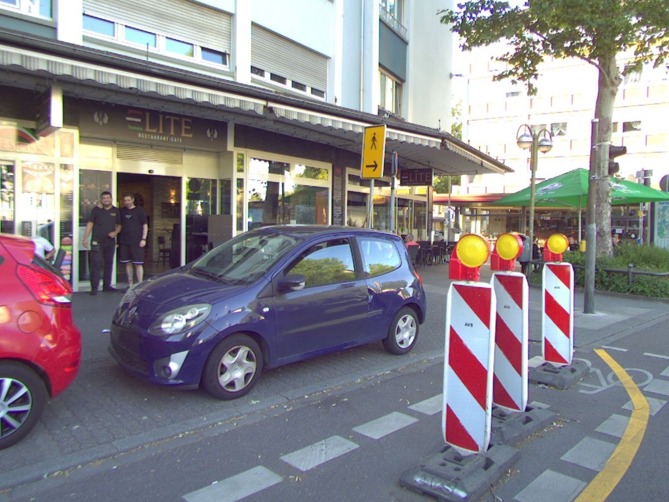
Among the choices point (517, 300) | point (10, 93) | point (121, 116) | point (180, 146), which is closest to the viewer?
point (10, 93)

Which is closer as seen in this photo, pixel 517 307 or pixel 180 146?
pixel 517 307

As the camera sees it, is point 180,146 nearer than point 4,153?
No

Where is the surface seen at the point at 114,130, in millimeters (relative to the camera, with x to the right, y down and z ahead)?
(-4103, -2157, 9056)

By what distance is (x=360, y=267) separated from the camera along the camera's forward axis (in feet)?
17.8

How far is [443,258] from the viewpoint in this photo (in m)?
22.2

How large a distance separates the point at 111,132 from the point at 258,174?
3.34 m

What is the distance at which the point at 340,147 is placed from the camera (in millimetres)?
13934

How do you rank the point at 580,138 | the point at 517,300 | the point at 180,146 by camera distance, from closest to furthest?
the point at 517,300, the point at 180,146, the point at 580,138

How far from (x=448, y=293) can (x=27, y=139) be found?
833cm

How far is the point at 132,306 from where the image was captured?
181 inches

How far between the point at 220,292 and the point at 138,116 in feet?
21.0

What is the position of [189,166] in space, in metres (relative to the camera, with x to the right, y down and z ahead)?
(-3.22, -1.82, 10.87)

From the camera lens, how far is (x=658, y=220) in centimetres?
1587

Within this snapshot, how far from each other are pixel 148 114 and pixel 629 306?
9.87m

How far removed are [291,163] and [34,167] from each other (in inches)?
225

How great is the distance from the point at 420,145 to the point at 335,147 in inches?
101

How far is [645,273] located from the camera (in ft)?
35.0

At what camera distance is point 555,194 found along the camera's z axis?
14.3 m

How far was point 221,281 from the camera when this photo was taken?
454 cm

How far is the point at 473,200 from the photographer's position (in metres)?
33.4

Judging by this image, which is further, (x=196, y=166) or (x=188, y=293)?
(x=196, y=166)

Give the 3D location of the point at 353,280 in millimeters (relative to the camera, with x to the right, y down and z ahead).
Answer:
(207, 307, 5286)
